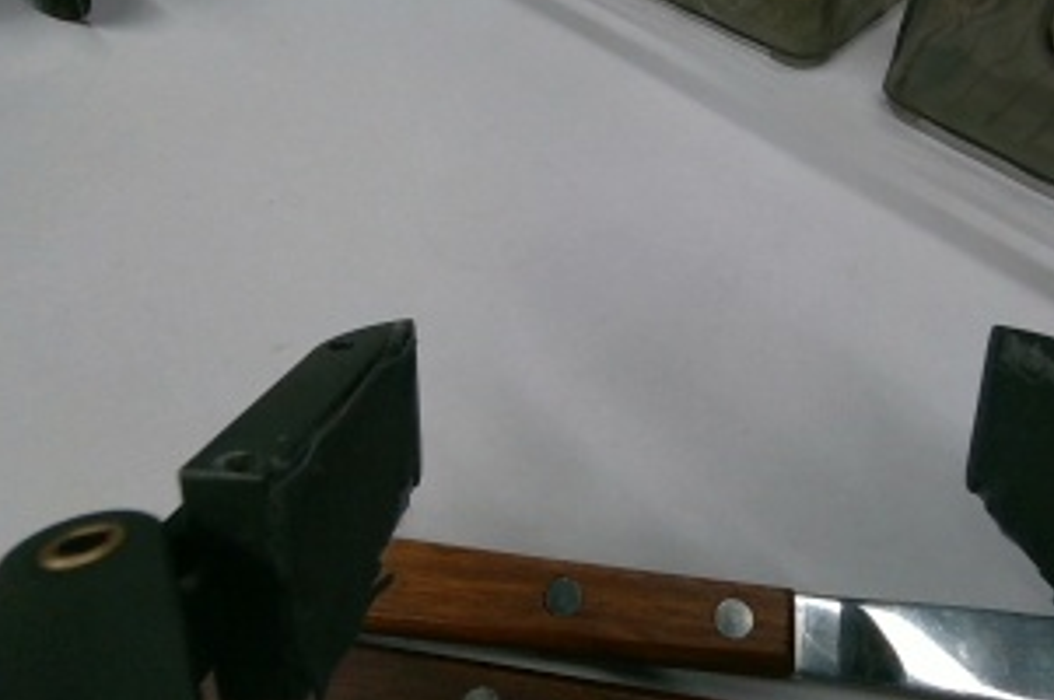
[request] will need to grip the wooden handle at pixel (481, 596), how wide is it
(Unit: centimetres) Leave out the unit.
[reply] 1.3
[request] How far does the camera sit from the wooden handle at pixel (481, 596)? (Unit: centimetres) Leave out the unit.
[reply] 12.0
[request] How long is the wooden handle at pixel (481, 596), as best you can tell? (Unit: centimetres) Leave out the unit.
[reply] 6.4
